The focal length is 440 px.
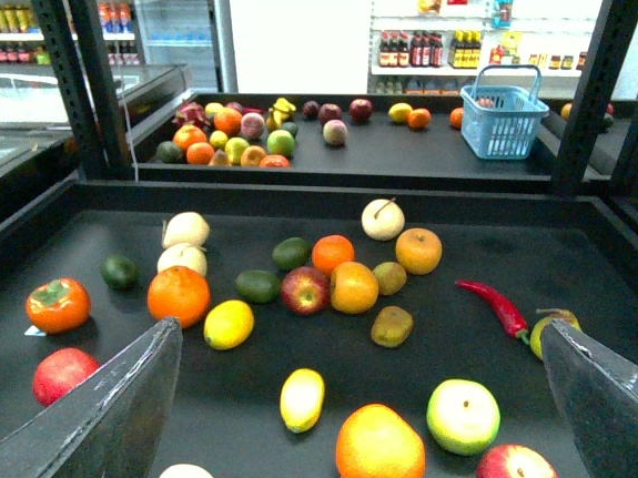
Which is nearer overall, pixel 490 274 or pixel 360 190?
pixel 490 274

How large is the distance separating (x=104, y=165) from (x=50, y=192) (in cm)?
13.3

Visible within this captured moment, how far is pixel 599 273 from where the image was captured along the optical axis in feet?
2.748

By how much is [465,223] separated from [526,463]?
628 mm

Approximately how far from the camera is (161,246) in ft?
3.052

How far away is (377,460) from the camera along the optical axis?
1.471ft

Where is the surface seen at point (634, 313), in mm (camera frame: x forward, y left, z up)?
(744, -537, -127)

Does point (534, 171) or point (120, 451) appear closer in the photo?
point (120, 451)

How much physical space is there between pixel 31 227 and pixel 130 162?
28.0 cm

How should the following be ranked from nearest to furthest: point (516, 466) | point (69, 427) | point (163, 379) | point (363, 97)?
point (69, 427) → point (163, 379) → point (516, 466) → point (363, 97)

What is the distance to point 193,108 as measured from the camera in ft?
5.067

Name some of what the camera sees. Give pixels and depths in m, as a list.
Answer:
- round yellow lemon (229, 325): 0.656 m
- longer yellow lemon (302, 397): 0.557 m
- red chili (497, 304): 0.733 m

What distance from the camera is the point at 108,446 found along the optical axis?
2.85 inches

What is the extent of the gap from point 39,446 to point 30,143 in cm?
120.0

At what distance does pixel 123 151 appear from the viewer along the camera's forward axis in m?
1.060

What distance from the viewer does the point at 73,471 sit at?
6.4 centimetres

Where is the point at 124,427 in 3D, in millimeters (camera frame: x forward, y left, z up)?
(78, 34, -33)

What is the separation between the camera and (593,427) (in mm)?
84
